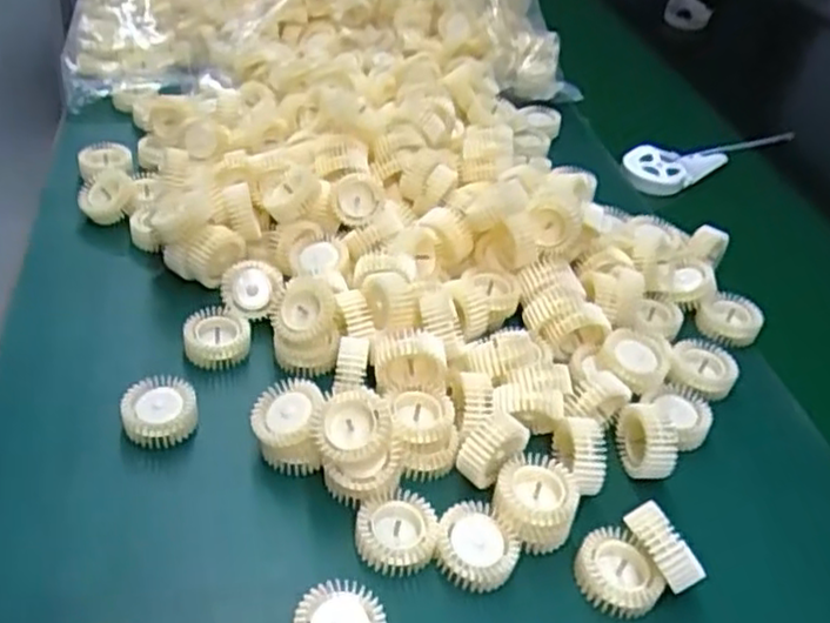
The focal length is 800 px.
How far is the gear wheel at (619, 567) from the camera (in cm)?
31.0
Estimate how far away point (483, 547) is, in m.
0.304
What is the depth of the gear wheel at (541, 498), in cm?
32.4
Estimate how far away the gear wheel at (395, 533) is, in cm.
31.6
